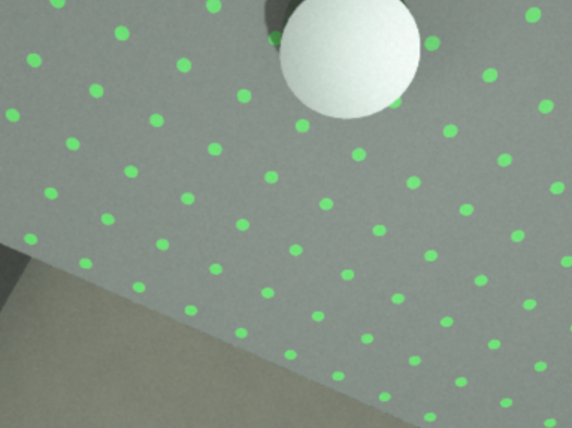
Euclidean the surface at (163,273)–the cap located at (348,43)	139 millimetres
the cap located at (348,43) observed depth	259 millimetres
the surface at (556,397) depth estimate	370 millimetres
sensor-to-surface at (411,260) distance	332 millimetres
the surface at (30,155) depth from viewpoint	310 millimetres
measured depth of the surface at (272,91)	295 millimetres
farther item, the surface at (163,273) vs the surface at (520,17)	The surface at (163,273)
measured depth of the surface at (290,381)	950 millimetres
